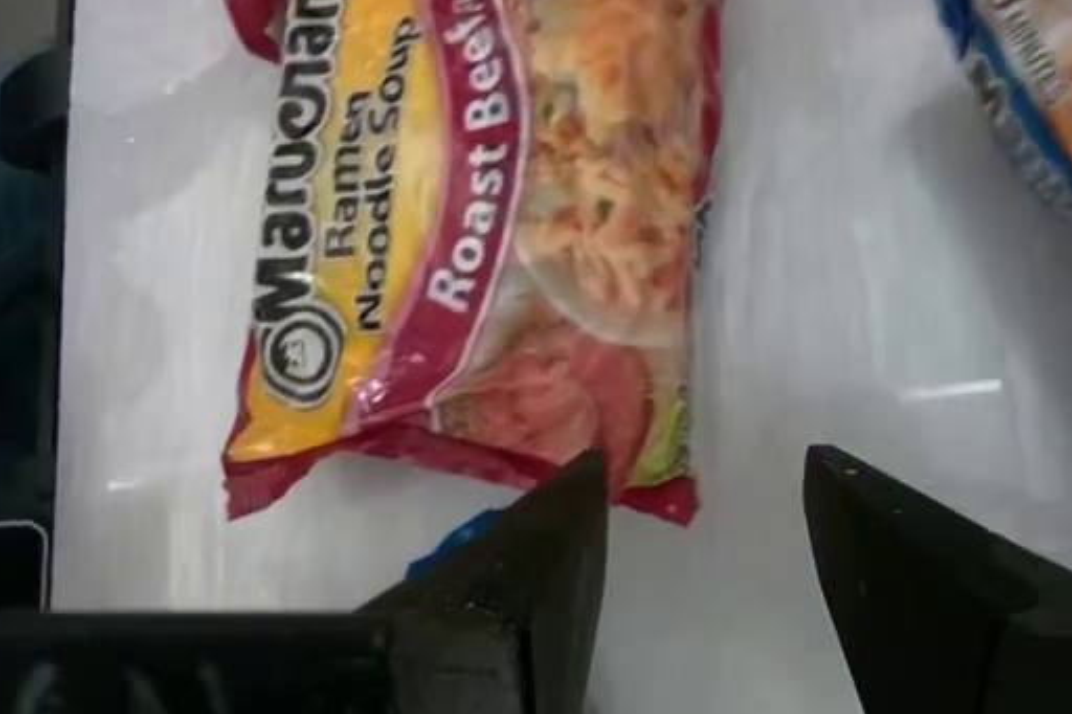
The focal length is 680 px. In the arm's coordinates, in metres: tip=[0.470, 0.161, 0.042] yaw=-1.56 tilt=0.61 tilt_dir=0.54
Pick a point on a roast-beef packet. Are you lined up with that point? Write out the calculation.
Roast-beef packet: at (490, 208)
Going straight down, the gripper lands at: (745, 471)
Offset right in the picture ≈ -0.038 m
Offset up in the picture ≈ 0.048 m
Picture right, in the arm's axes = (cos(yaw), sin(yaw)) = (cos(-1.56), sin(-1.56)) = (0.011, -1.000)
Picture up, in the arm's axes = (-sin(yaw), cos(yaw)) = (1.000, 0.011)
Move = offset right × picture right + offset up × picture up = -0.038 × (0.011, -1.000) + 0.048 × (1.000, 0.011) = (0.048, 0.039) m
New position = tip + move = (0.470, 0.161) + (0.048, 0.039) = (0.518, 0.200) m
Length of the move = √(0.048² + 0.039²) = 0.062 m
Lined up (within 0.02 m)? 0.062 ≥ 0.02, so no
